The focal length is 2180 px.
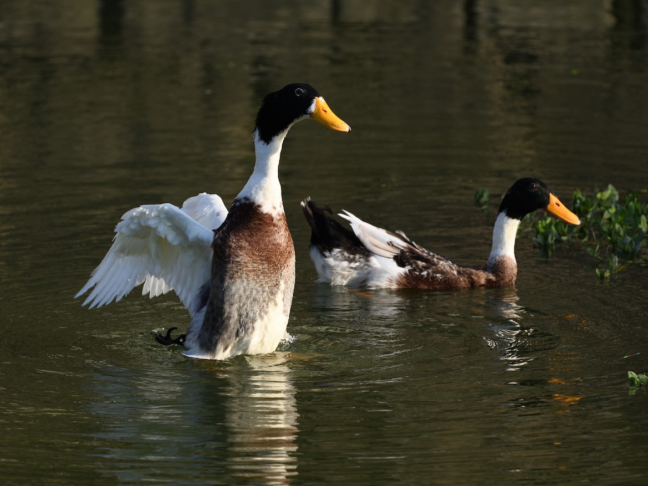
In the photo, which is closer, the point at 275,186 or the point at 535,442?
the point at 535,442

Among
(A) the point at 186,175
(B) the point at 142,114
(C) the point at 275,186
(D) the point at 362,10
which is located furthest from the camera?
(D) the point at 362,10

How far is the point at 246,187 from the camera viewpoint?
573 inches

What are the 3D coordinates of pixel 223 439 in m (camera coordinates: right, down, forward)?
(-0.58, 1.13, 12.53)

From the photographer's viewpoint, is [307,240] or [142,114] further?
[142,114]

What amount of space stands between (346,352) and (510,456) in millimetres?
3774

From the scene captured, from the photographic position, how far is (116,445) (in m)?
12.4

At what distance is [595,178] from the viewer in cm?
2498

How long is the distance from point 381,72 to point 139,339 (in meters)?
22.2

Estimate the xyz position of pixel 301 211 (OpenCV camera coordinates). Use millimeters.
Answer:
(-229, -326, 22516)

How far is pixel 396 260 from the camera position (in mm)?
19296

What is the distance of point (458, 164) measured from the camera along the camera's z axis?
26.6m

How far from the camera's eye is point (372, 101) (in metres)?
33.8

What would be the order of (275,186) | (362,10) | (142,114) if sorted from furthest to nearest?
(362,10), (142,114), (275,186)

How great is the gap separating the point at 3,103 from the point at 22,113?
129cm

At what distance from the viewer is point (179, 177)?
25.1m

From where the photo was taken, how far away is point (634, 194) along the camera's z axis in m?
21.8

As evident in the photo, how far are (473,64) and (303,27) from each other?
9.69m

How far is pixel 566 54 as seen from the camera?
4071 cm

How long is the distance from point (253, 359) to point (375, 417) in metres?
2.53

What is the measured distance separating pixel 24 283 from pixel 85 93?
56.4 feet

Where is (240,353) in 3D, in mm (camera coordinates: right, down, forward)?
(-586, 776, 15282)

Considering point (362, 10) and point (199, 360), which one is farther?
point (362, 10)
